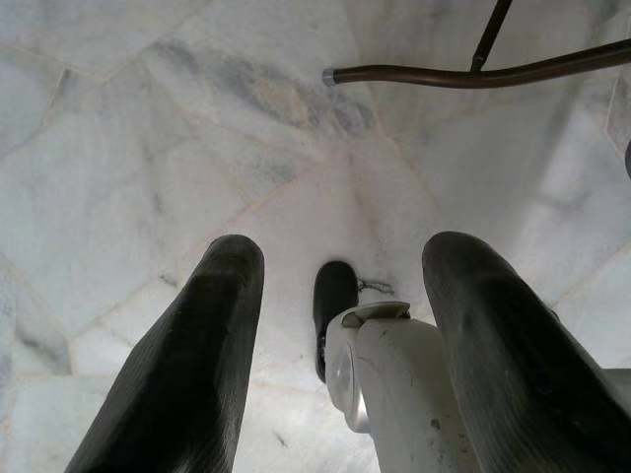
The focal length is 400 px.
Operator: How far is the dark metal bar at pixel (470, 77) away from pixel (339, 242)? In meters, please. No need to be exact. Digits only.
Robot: 0.30
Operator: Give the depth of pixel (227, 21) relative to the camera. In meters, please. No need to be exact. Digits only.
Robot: 0.65
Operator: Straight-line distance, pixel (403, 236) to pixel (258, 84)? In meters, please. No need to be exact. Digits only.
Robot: 0.34
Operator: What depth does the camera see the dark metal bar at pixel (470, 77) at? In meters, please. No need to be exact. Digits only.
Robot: 0.50
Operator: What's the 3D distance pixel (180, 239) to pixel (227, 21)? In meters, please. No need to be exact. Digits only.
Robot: 0.36
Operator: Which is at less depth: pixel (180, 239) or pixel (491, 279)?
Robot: pixel (491, 279)
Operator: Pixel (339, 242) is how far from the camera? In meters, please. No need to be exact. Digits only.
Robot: 0.65
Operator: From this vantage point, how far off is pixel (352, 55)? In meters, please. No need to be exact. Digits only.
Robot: 0.65
